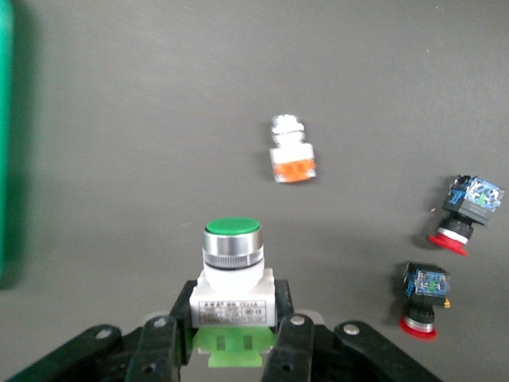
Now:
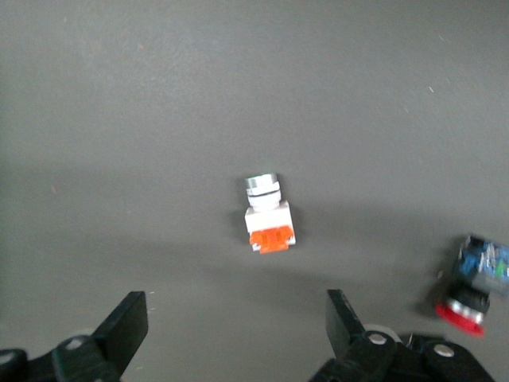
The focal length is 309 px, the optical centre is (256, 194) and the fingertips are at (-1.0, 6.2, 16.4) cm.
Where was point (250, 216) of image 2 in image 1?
[278, 150]
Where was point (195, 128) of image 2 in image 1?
[232, 80]
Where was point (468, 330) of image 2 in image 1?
[454, 251]
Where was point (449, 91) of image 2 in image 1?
[443, 53]
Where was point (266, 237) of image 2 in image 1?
[290, 168]
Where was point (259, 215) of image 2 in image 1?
[285, 149]
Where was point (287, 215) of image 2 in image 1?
[309, 150]
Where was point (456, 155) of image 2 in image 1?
[446, 107]
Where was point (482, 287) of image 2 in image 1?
[467, 213]
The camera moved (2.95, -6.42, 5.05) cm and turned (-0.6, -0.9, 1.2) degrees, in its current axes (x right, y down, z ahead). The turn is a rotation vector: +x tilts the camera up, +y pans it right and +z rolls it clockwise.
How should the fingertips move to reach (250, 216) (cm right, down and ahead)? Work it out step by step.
In image 1: (278, 150)
Lens distortion: small
Without the rotation = (278, 150) rotated by (0.6, 0.9, -1.2) degrees = (282, 146)
Parallax in y = 146 − 216 = -70 px
Pixels from centre = 146 − 194 = -48 px
Depth = (focal length × move down − pixels from centre × move ahead) ÷ parallax = (309 × (-6.42) − (-48) × 5.05) ÷ (-70) = (-1983.78 − (-242.4)) ÷ (-70) = -1741.38 ÷ (-70) = 24.9 cm
Right of the camera = (x − centre x) × depth ÷ focal length = (250 − 256) × 24.9 ÷ 309 = -0.5 cm
Down from the camera = (y − centre y) × depth ÷ focal length = (216 − 194) × 24.9 ÷ 309 = 1.8 cm
Offset = (right, down, depth) − fingertips = (-0.5, 1.8, 24.9) − (-1.0, 6.2, 16.4) = (0.5, -4.4, 8.5) cm
Between the fingers? no
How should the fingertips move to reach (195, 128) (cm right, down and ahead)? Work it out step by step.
In image 1: (232, 80)
Lens distortion: small
Without the rotation = (232, 80) rotated by (0.6, 0.9, -1.2) degrees = (234, 77)
Parallax in y = 77 − 128 = -51 px
Pixels from centre = 77 − 194 = -117 px
Depth = (focal length × move down − pixels from centre × move ahead) ÷ parallax = (309 × (-6.42) − (-117) × 5.05) ÷ (-51) = (-1983.78 − (-590.85)) ÷ (-51) = -1392.93 ÷ (-51) = 27.3 cm
Right of the camera = (x − centre x) × depth ÷ focal length = (195 − 256) × 27.3 ÷ 309 = -5.4 cm
Down from the camera = (y − centre y) × depth ÷ focal length = (128 − 194) × 27.3 ÷ 309 = -5.8 cm
Offset = (right, down, depth) − fingertips = (-5.4, -5.8, 27.3) − (-1.0, 6.2, 16.4) = (-4.4, -12.0, 10.9) cm
Between the fingers? no
